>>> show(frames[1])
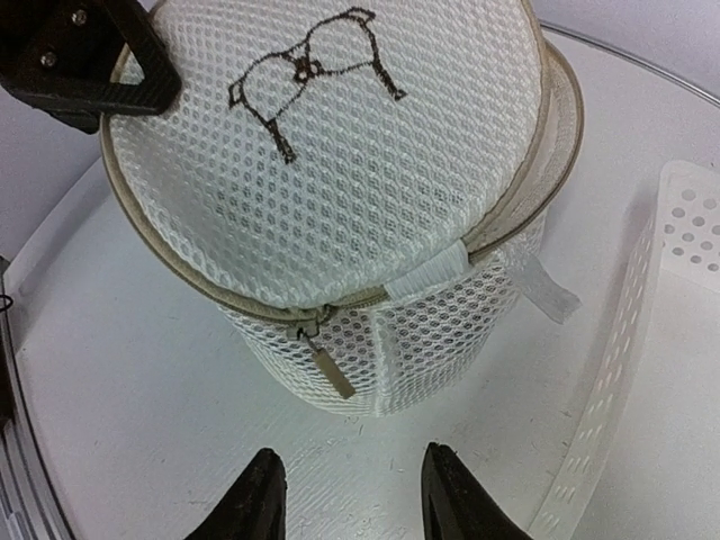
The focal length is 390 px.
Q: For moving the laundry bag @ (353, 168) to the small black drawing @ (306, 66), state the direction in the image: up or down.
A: up
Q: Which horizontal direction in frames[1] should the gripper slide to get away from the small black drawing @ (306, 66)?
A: right
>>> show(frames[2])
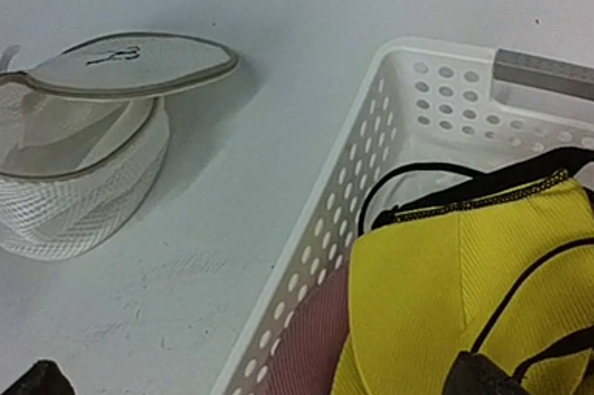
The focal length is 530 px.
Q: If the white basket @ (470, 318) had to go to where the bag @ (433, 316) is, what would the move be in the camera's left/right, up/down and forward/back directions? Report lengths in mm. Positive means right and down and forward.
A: (-17, 0, 5)
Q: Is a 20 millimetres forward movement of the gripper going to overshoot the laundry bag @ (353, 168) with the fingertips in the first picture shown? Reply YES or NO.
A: NO
